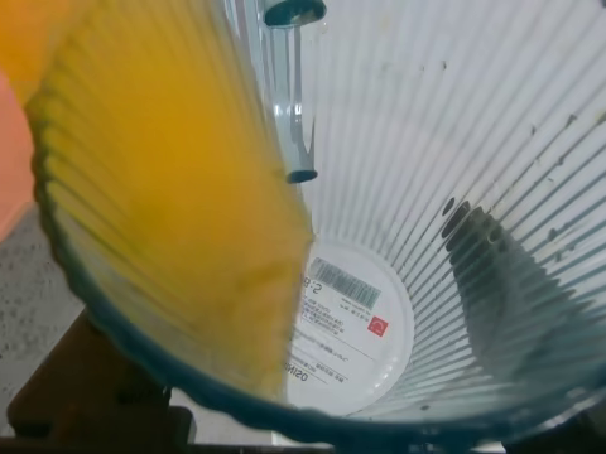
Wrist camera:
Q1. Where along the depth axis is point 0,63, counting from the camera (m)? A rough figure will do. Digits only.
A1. 0.10

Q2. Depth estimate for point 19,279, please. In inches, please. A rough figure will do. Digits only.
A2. 7

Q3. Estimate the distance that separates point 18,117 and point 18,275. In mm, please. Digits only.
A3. 102

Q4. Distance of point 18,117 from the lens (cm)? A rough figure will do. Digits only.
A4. 10

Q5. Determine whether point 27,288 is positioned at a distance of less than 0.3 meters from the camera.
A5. yes

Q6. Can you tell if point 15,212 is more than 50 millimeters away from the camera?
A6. yes

